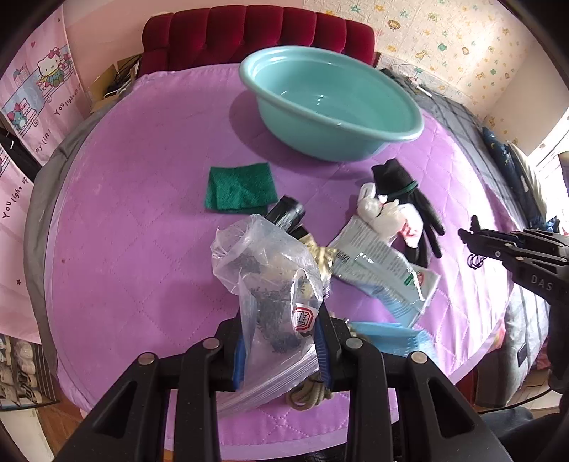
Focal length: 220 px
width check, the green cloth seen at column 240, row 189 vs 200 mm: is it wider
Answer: No.
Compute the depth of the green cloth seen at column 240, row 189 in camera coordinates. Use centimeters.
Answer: 24 cm.
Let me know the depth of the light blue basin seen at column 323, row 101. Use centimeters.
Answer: 34 cm.
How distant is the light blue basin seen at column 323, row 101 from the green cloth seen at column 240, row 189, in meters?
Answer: 0.26 m.
